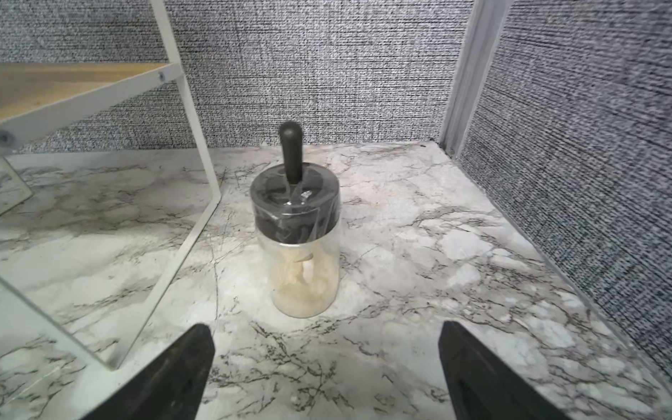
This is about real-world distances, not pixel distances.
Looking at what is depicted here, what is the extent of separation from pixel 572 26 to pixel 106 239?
61.7cm

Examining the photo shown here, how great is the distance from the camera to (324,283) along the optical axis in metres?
0.194

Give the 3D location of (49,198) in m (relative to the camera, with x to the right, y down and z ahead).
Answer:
(-0.426, -0.016, 0.335)

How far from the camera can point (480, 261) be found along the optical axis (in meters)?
0.261

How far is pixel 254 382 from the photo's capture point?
6.91 inches

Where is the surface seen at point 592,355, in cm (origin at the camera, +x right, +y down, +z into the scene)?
(19.6, 10.4, 19.6)

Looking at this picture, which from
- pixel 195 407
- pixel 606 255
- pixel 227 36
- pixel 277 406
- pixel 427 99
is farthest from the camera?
pixel 427 99

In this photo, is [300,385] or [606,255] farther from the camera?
[606,255]

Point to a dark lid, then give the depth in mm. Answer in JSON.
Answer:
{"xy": [295, 216], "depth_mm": 145}

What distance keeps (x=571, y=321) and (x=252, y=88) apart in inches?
20.65

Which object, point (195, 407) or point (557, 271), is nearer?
point (195, 407)

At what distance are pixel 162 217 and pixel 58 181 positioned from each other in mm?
238

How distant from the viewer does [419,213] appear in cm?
31.7

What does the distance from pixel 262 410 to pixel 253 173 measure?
302 millimetres

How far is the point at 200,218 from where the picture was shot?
1.002ft

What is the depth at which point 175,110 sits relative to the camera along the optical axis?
1.393 feet

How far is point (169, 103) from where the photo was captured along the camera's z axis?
41.9cm

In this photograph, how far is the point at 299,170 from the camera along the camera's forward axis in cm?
15.6
